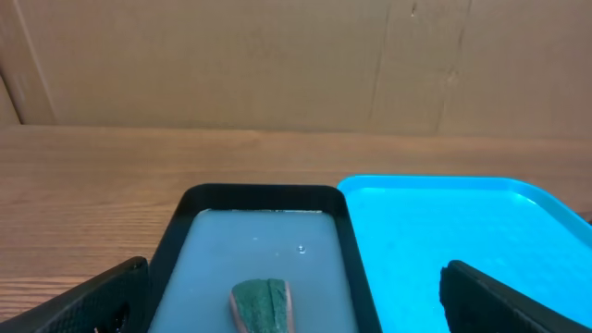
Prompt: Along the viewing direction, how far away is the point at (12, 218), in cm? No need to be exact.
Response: 36

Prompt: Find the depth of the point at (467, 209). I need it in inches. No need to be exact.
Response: 16

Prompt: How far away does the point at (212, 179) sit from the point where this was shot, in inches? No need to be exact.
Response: 18

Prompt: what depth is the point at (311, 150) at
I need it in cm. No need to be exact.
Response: 55

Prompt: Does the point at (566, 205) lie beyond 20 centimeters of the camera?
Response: yep

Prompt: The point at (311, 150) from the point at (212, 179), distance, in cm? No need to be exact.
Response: 19

